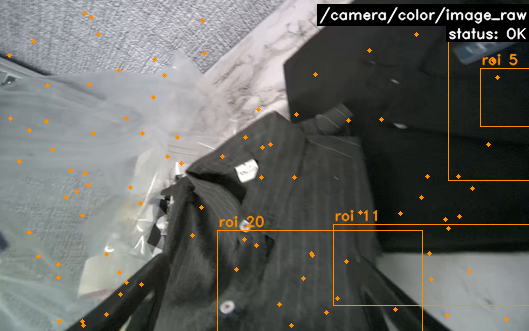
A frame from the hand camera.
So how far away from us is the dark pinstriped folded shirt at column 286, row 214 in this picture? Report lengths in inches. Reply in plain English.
7.0 in from the camera.

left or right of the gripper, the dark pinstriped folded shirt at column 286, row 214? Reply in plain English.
Right, that's it.

